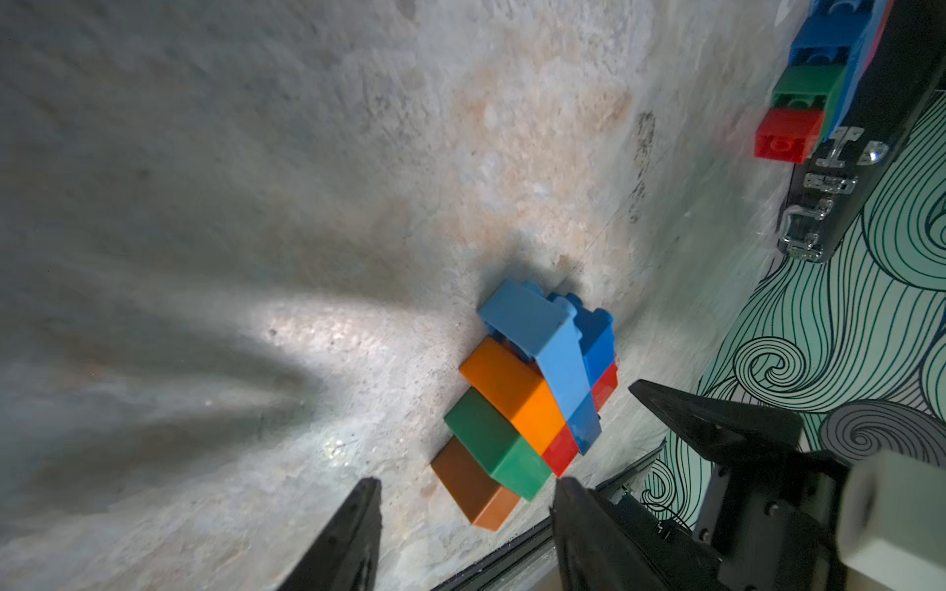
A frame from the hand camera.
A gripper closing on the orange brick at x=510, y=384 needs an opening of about 1.9 cm.
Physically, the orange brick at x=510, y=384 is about 5.1 cm in length.
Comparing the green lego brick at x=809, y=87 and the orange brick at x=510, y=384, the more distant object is the green lego brick.
